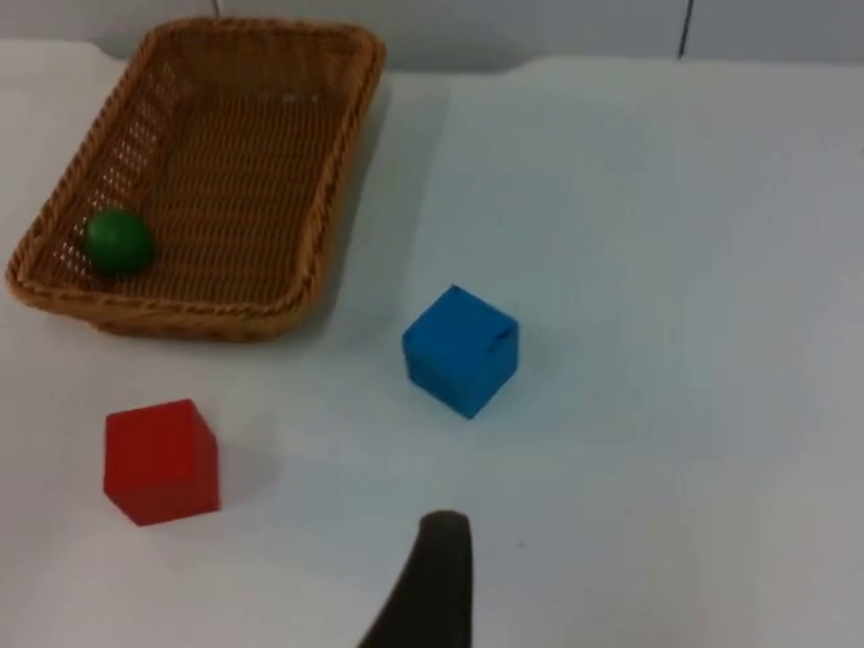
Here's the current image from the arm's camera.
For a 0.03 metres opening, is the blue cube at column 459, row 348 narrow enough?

no

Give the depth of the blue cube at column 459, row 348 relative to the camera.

about 46.3 centimetres

